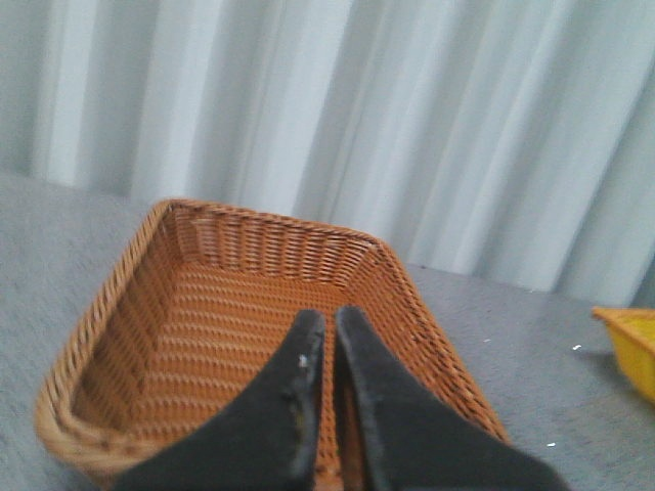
Q: Is the target, the brown wicker basket at (124,308), left or right of where the fingers are?
A: left
Q: How far to go forward till I'm level with the brown wicker basket at (124,308), in centimetres? Round it.
A: roughly 19cm
